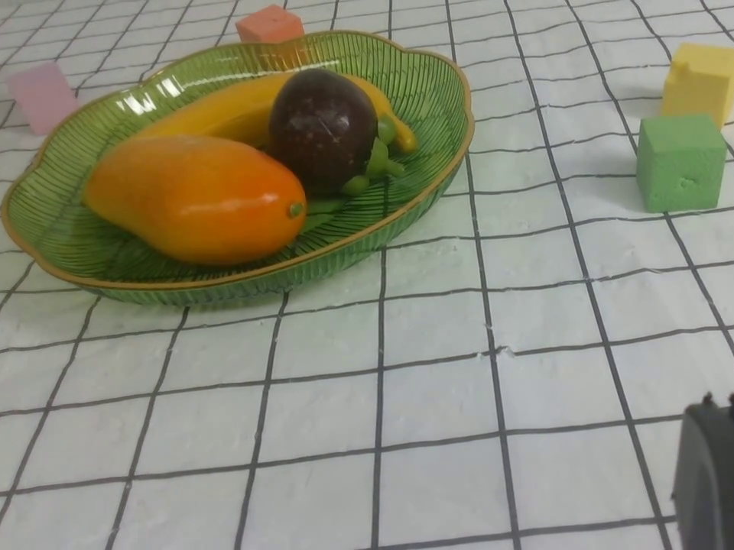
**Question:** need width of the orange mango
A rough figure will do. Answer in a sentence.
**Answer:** The real width of the orange mango is roughly 6 cm.

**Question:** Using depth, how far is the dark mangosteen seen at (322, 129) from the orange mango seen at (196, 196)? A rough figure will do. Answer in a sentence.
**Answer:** Measured point to point, the dark mangosteen and the orange mango are 8 cm apart.

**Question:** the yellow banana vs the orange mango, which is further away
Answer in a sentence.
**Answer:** Between the orange mango and the yellow banana, the one that lies farther from the camera is the yellow banana.

